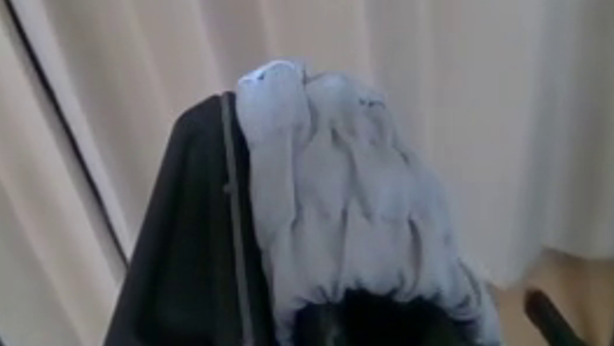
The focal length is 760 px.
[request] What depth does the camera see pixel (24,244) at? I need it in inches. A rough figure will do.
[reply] 43in.
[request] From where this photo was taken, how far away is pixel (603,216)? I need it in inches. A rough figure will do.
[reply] 51in.
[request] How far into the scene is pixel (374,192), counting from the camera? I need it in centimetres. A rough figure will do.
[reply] 9cm.
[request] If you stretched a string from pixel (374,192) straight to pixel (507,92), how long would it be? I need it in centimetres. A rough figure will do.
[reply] 102cm.
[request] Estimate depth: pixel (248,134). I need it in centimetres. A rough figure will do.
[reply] 10cm.
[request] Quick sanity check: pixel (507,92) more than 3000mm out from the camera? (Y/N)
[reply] N.
